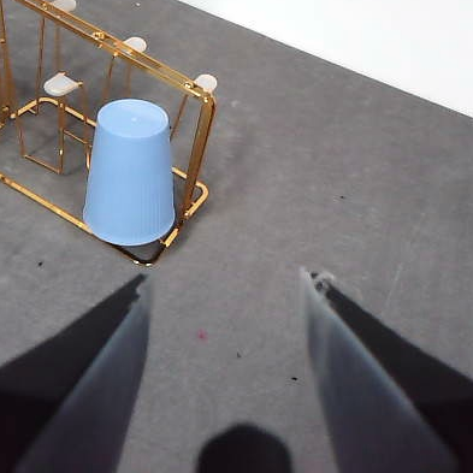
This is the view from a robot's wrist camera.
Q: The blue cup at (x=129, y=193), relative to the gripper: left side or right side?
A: left
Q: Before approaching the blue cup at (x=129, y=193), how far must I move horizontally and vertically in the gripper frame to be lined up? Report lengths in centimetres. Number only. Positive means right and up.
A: (-8.8, -9.6)
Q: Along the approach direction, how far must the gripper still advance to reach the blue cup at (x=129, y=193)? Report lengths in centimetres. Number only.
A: 29.6
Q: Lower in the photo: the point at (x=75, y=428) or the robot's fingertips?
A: the point at (x=75, y=428)
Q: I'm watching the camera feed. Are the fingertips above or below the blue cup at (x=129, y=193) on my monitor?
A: below
